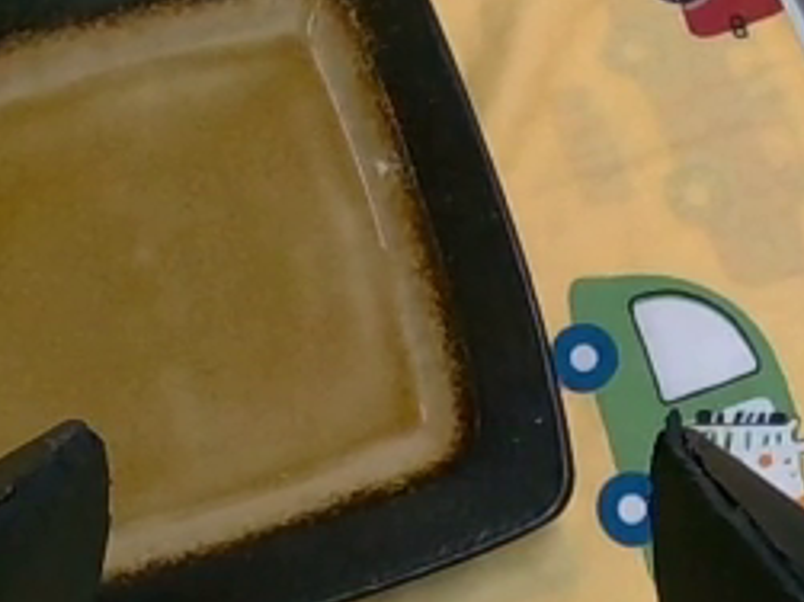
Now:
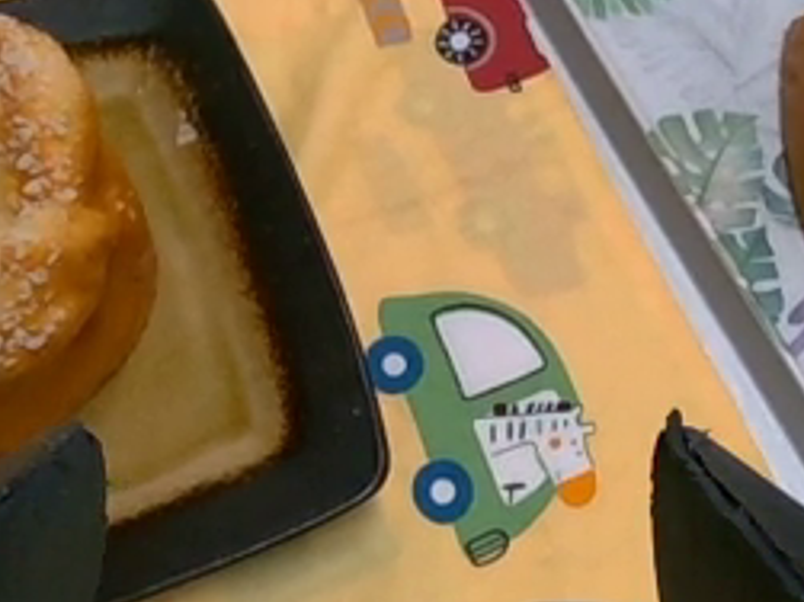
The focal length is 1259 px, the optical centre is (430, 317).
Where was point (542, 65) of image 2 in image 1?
[774, 6]
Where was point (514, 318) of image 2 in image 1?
[725, 310]
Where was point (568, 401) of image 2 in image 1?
[783, 412]
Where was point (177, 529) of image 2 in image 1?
[332, 543]
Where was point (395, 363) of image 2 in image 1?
[585, 356]
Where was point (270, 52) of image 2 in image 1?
out of view
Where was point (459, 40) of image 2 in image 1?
out of view
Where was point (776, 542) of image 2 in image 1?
on the gripper
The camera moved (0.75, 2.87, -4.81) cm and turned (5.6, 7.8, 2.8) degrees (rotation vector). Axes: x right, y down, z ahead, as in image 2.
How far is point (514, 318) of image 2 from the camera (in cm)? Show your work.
Same point in image 1: (725, 310)
Lens distortion: small
With the camera's turn undone = (725, 310) rotated by (-5.6, -7.8, -2.8) degrees = (552, 422)
Disparity in y = 422 - 318 = 104 px
Pixels from centre = 422 - 317 = 105 px
Depth = (focal length * move down - pixels from centre * move ahead) / disparity = (1259 * 2.87 - 105 * (-4.81)) / 104 = (3613.33 - (-505.05)) / 104 = 4118.38 / 104 = 39.6 cm
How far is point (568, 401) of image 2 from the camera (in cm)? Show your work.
Same point in image 1: (783, 412)
Lens distortion: small
With the camera's turn undone = (783, 412) rotated by (-5.6, -7.8, -2.8) degrees = (614, 520)
Disparity in y = 520 - 401 = 119 px
Pixels from centre = 520 - 317 = 203 px
Depth = (focal length * move down - pixels from centre * move ahead) / disparity = (1259 * 2.87 - 203 * (-4.81)) / 119 = (3613.33 - (-976.43)) / 119 = 4589.76 / 119 = 38.6 cm
